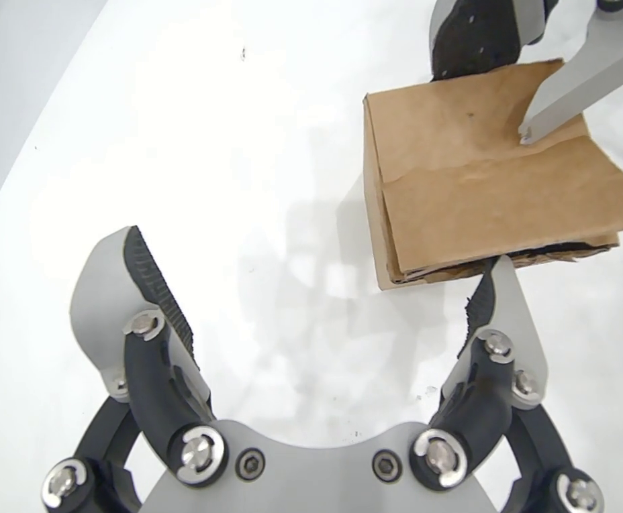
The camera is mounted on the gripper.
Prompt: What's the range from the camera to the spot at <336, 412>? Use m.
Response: 0.193 metres.

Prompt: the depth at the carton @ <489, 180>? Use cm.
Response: 11.3 centimetres.

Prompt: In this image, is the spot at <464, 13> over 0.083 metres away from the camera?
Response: Yes.

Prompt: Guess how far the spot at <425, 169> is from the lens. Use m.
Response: 0.121 metres.

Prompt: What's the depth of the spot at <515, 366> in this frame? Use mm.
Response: 81 millimetres.

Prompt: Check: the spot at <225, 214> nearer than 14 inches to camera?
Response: Yes.

